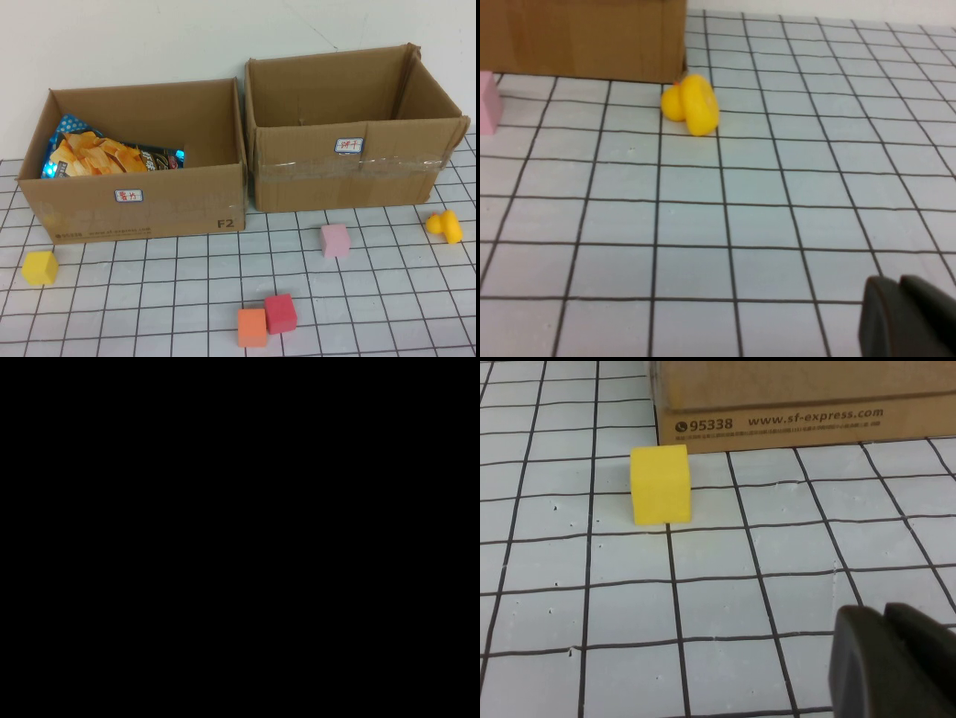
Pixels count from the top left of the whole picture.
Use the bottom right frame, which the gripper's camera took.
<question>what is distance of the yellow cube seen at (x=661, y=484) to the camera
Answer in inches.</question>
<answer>13.0 in</answer>
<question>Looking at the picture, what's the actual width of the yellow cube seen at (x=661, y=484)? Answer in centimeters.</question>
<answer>3.6 cm</answer>
